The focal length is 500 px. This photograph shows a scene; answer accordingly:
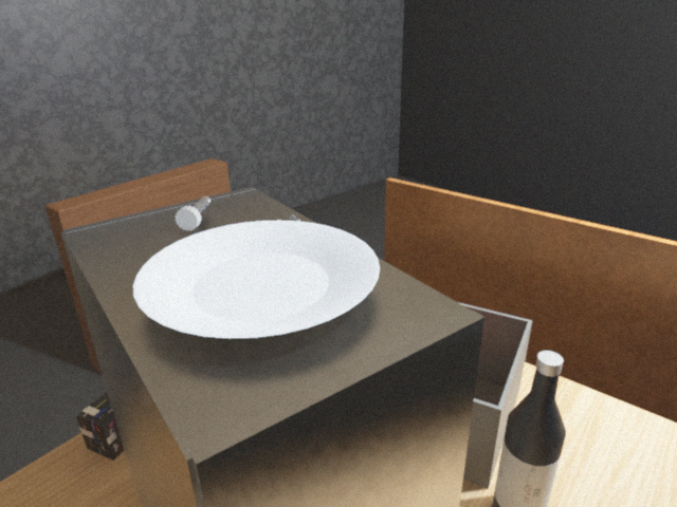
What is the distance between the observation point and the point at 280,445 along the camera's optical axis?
343mm

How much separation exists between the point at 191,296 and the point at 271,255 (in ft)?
0.347

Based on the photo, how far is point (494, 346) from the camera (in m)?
0.998

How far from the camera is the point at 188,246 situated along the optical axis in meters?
0.537

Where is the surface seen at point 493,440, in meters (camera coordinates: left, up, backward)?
(-0.237, -0.287, -0.770)

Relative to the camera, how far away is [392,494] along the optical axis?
45.7cm

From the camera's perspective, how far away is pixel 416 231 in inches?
60.40

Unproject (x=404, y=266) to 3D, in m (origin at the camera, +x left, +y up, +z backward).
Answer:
(-0.212, -0.042, -1.614)

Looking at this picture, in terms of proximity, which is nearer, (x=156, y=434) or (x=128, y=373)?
(x=156, y=434)

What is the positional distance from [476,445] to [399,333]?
467 mm

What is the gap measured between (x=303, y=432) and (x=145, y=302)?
0.182 meters

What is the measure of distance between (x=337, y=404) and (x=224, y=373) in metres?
0.089

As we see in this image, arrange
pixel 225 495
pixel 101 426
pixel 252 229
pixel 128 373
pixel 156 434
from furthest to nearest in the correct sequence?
pixel 101 426, pixel 252 229, pixel 128 373, pixel 156 434, pixel 225 495

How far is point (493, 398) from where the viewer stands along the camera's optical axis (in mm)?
996

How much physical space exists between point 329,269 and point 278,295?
0.214 ft

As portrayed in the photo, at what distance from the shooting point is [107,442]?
86.0cm

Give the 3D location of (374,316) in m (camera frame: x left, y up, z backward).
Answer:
(-0.032, -0.055, -0.444)

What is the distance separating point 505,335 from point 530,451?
0.333 meters

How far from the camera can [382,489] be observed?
44.2 cm

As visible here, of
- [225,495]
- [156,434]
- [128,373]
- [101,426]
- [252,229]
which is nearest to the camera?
[225,495]

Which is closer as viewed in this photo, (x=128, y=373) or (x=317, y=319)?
(x=317, y=319)

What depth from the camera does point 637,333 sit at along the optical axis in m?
1.218
